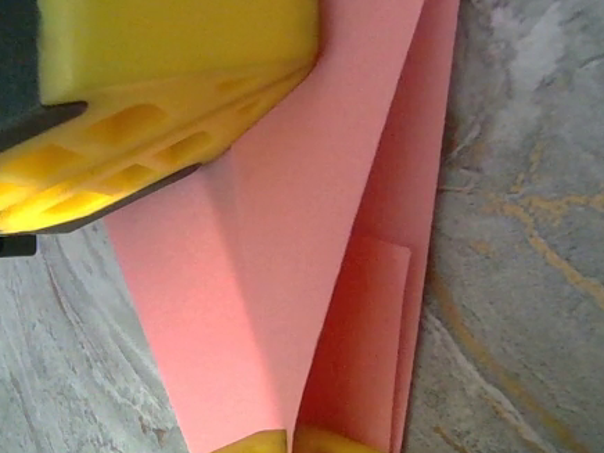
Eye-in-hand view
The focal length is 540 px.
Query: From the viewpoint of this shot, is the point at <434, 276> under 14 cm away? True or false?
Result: true
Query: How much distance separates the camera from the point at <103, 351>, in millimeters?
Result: 147 mm
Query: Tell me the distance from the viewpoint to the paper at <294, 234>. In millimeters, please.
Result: 93 mm
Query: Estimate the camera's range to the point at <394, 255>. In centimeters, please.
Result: 8.0 cm
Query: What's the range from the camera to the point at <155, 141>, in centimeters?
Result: 8.1 cm
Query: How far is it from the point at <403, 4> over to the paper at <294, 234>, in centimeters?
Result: 3.9 cm
